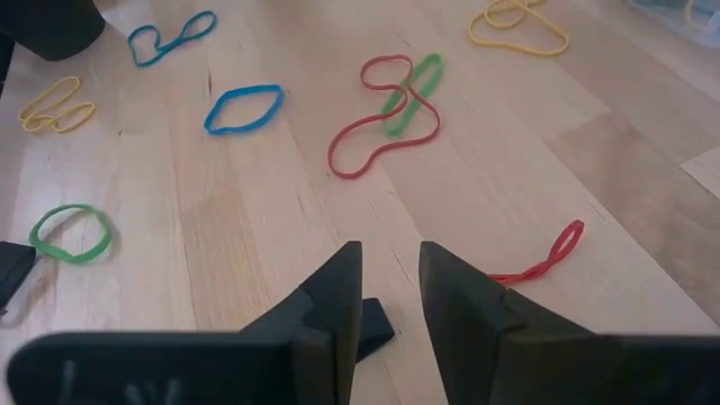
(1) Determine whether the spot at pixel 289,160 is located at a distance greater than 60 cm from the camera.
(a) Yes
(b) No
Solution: (b)
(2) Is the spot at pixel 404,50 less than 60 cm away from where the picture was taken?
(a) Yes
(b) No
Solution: (a)
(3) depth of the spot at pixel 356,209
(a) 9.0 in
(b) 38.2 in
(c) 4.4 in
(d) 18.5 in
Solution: (a)
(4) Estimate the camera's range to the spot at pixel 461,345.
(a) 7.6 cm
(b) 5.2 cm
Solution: (a)
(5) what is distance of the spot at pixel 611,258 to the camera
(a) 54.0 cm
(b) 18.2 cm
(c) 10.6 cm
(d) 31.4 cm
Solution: (b)
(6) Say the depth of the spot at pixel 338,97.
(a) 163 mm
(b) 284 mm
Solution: (b)
